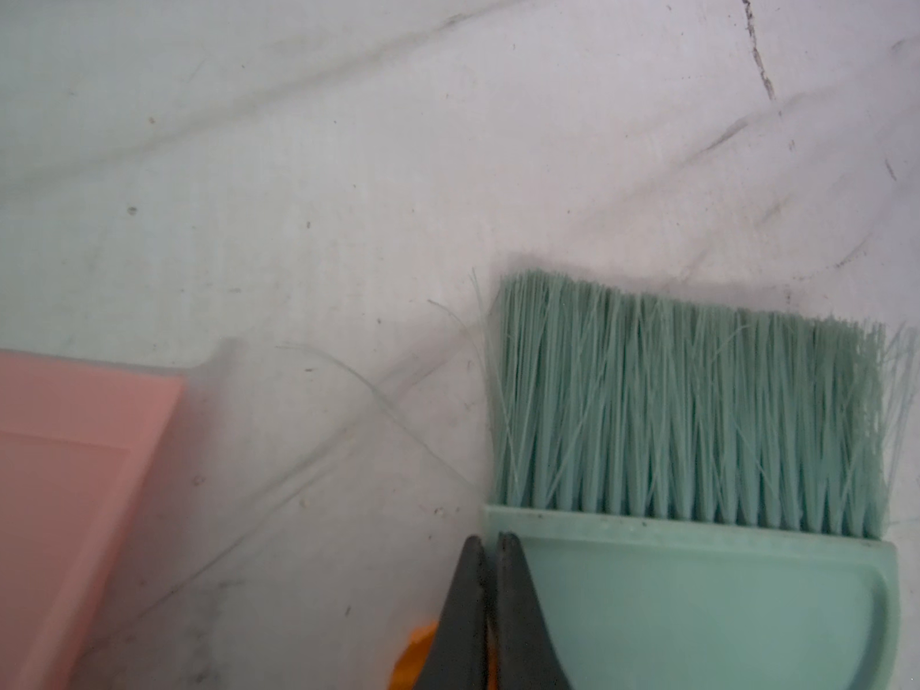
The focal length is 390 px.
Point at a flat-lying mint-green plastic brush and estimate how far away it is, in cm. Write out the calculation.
Location: (697, 432)
Edge pixels: (495, 476), (886, 502)
Apparent span = √((886 - 495)² + (502 - 476)²) = 392 px
True span ≈ 11.9 cm
Distance from the camera = focal length · true span / apparent span = 390 · 11.9 / 392 = 11.8 cm
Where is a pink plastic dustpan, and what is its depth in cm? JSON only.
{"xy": [56, 426], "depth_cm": 8.8}
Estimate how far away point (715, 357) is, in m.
0.12
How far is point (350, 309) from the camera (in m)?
0.11
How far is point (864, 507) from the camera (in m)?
0.12
